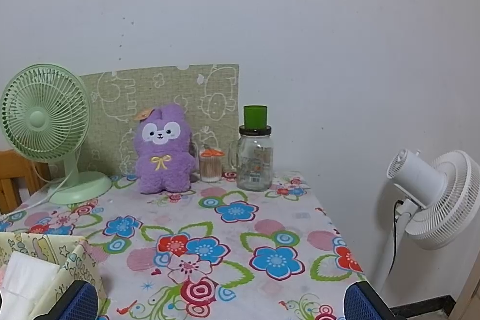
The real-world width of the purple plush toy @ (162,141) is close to 12.9 centimeters.
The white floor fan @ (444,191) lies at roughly 61.9 centimeters from the camera.
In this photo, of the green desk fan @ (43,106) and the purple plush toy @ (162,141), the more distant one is the purple plush toy.
